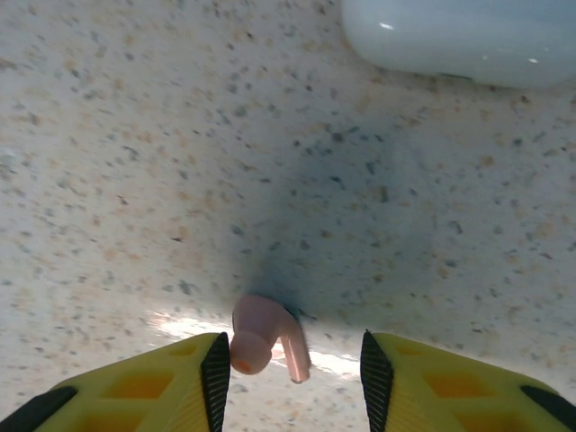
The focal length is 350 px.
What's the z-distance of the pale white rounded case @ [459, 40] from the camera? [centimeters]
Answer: About 7.4cm.
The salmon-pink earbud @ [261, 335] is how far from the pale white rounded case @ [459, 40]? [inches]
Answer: About 3.5in.
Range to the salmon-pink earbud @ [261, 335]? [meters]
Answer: About 0.101m.
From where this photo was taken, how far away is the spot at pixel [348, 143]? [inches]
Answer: About 3.9in.
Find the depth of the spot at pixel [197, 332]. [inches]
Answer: About 4.6in.
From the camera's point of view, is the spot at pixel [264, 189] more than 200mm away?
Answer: No.
